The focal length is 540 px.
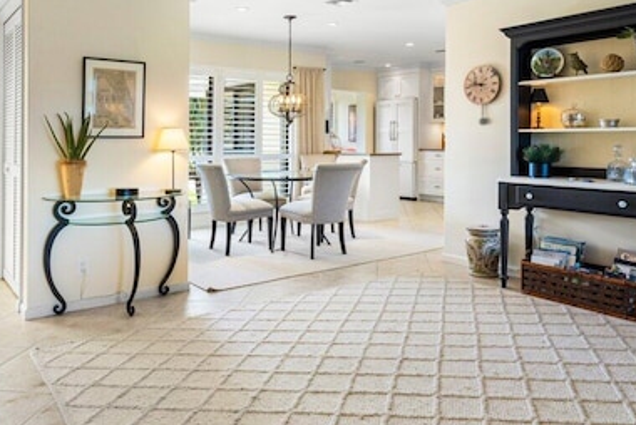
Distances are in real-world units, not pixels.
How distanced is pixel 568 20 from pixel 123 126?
327cm

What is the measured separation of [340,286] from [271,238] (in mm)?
1493

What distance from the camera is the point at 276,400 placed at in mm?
2507

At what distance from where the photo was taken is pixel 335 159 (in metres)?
7.68

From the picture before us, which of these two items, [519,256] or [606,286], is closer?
[606,286]

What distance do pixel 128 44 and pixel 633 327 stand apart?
3.80 meters

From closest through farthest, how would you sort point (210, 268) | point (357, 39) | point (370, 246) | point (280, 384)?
1. point (280, 384)
2. point (210, 268)
3. point (370, 246)
4. point (357, 39)

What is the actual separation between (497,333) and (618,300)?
0.94 metres

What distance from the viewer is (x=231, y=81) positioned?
730 centimetres

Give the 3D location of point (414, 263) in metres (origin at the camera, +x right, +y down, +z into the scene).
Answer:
(0.89, 0.46, 5.19)

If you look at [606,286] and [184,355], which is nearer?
[184,355]

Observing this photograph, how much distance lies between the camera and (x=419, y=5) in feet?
17.7

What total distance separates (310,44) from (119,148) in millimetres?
4576

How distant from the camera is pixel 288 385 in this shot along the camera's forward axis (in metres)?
2.66

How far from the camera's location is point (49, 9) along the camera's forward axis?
11.0 ft

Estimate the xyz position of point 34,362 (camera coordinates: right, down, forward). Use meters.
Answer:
(-1.49, 0.78, 2.88)

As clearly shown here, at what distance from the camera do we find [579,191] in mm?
3816

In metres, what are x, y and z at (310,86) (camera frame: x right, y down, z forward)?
(-0.12, -1.92, 8.06)

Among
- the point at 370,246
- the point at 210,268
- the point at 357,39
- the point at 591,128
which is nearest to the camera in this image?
the point at 591,128

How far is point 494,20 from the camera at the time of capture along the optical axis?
15.2ft

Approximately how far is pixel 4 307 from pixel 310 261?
101 inches

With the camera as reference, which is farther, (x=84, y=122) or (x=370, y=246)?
(x=370, y=246)

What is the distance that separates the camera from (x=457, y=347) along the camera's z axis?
10.4 feet
